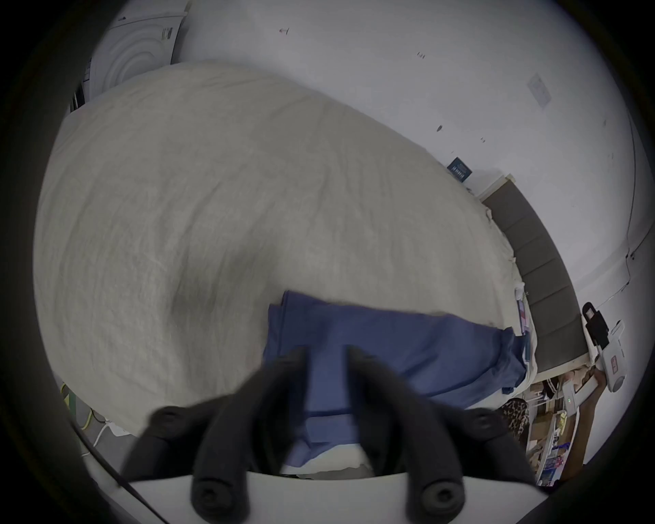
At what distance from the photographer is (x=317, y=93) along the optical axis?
63.3 centimetres

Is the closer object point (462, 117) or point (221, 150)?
point (221, 150)

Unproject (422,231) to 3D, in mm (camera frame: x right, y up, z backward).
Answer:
(192, 64, -362)

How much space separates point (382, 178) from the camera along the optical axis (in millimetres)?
387

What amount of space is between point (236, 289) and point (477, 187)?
5.068ft

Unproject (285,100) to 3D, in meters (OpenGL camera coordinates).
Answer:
(-0.124, 0.472, -0.422)

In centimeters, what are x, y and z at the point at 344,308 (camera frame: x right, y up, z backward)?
(1.7, -4.7, -19.8)

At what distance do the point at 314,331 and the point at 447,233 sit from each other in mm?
429

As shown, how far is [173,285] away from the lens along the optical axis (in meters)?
0.132

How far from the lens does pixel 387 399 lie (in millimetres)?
59

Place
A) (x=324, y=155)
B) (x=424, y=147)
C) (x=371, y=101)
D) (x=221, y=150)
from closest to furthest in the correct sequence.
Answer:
1. (x=221, y=150)
2. (x=324, y=155)
3. (x=371, y=101)
4. (x=424, y=147)

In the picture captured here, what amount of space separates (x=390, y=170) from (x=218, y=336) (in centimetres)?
48.9

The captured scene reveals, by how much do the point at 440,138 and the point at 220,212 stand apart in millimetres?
1218

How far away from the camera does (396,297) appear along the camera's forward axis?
246 mm

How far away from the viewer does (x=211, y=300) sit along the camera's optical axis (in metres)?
0.145

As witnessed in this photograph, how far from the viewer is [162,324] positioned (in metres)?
0.114

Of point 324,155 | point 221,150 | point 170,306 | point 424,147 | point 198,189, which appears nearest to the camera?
point 170,306

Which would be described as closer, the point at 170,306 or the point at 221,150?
the point at 170,306

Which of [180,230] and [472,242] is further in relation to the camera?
[472,242]

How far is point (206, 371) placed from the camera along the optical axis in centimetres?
11.6

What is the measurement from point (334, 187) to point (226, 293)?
0.734 feet

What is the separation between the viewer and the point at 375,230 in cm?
28.7

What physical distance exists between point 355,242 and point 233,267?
0.157 meters
